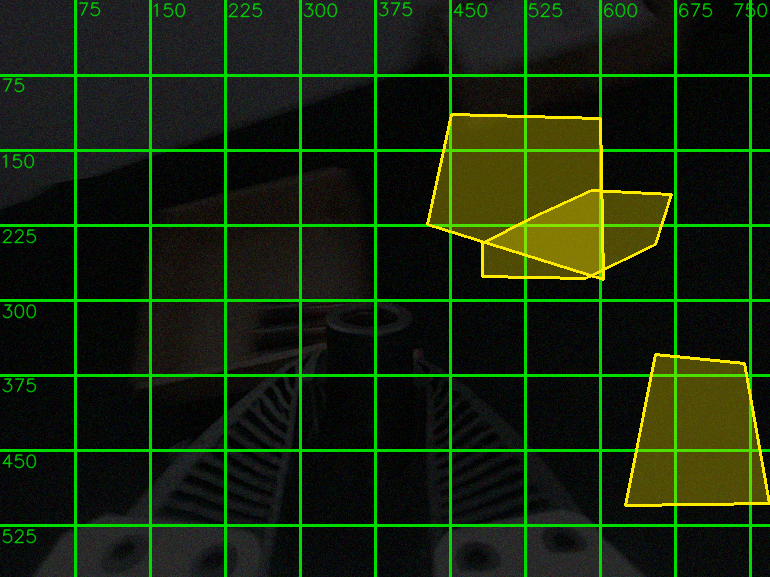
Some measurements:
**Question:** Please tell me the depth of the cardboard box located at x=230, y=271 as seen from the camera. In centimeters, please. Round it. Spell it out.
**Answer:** forty-seven centimetres

